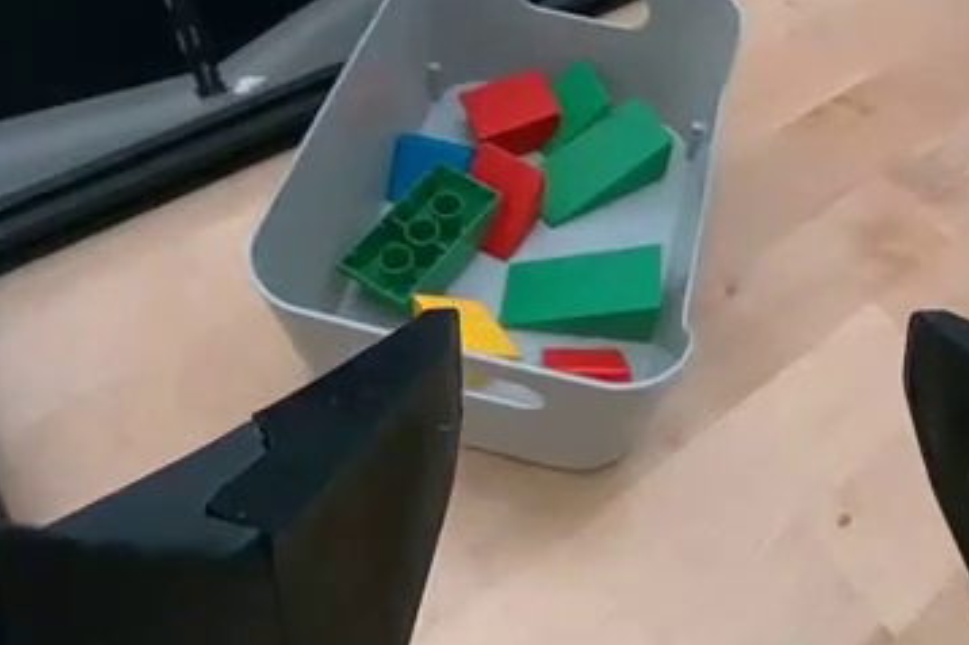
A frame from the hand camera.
- the green studded block seen at (412, 256) offset left or right of the fingertips (inches): 3.3 to the left
- the green studded block seen at (412, 256) depth along approach from the jaw tips (inches): 8.6
